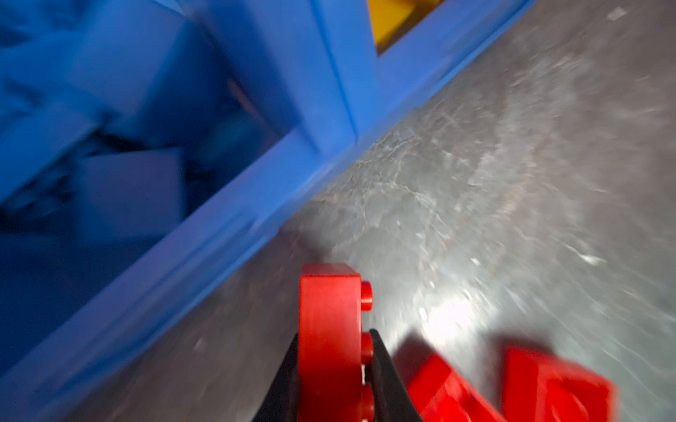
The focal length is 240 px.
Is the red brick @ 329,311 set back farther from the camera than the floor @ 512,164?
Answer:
No.
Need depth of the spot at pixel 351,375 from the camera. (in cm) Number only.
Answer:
6.8
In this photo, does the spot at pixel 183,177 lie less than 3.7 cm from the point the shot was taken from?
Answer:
No.
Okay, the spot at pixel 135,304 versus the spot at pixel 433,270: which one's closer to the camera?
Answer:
spot at pixel 135,304
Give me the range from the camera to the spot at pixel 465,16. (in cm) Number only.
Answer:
7.7
